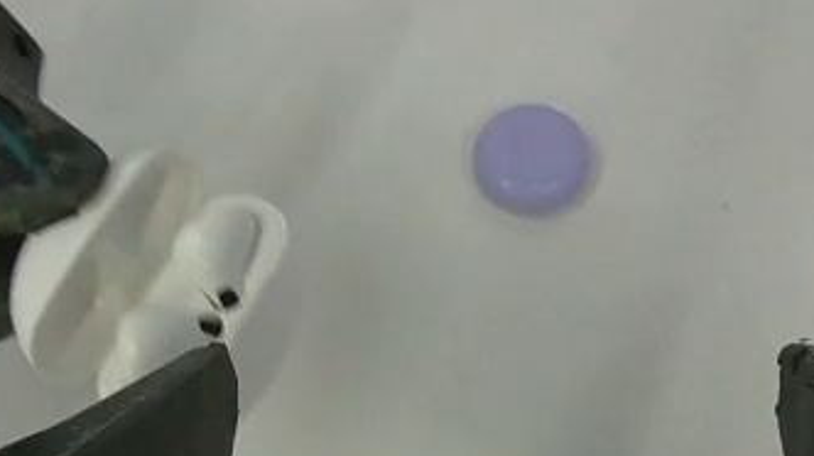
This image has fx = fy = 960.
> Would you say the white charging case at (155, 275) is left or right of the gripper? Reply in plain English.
In this image, the white charging case sits on the gripper's left.
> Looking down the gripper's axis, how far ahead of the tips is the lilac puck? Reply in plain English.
The approach-axis offset between the TCP and the lilac puck is 20.6 centimeters.
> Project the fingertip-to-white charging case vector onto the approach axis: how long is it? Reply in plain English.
The gripper's remaining advance to be level with the white charging case is 2.3 centimeters.
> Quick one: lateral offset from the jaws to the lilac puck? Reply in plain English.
Seen from the wrist camera, the lilac puck is offset from the fingertips by 0.8 centimeters right.
